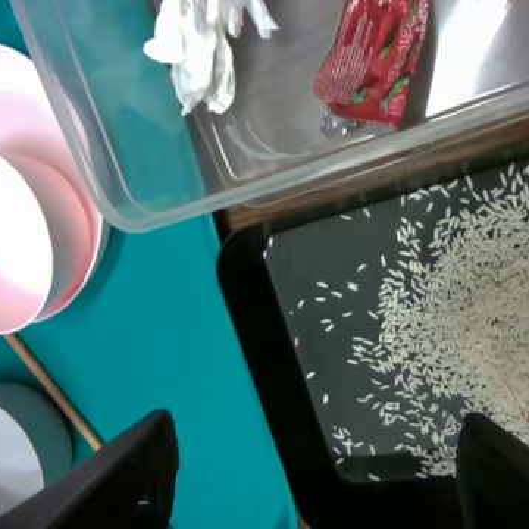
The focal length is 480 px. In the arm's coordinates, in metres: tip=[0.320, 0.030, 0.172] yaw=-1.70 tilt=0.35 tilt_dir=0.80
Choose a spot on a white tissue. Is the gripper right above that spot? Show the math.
White tissue: at (196, 60)
Where the gripper would land: (407, 258)
Error right in the picture ≈ -0.106 m
Error up in the picture ≈ 0.101 m
Picture right, in the arm's axes = (cos(yaw), sin(yaw)) = (cos(-1.70), sin(-1.70)) = (-0.129, -0.992)
Picture up, in the arm's axes = (-sin(yaw), cos(yaw)) = (0.992, -0.129)
Move = error right × picture right + error up × picture up = -0.106 × (-0.129, -0.992) + 0.101 × (0.992, -0.129) = (0.114, 0.092) m
New position = tip + move = (0.320, 0.030) + (0.114, 0.092) = (0.434, 0.122) m
Distance to move = √(0.114² + 0.092²) = 0.146 m
Lined up (within 0.02 m)? 0.146 ≥ 0.02, so no
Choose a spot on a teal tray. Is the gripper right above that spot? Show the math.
Teal tray: at (137, 351)
Where the gripper would land: (407, 258)
Error right in the picture ≈ -0.182 m
Error up in the picture ≈ -0.079 m
Picture right, in the arm's axes = (cos(yaw), sin(yaw)) = (cos(-1.70), sin(-1.70)) = (-0.129, -0.992)
Picture up, in the arm's axes = (-sin(yaw), cos(yaw)) = (0.992, -0.129)
Move = error right × picture right + error up × picture up = -0.182 × (-0.129, -0.992) + (-0.079) × (0.992, -0.129) = (-0.055, 0.191) m
New position = tip + move = (0.320, 0.030) + (-0.055, 0.191) = (0.265, 0.221) m
Distance to move = √((-0.055)² + 0.191²) = 0.199 m
Lined up (within 0.02 m)? 0.199 ≥ 0.02, so no
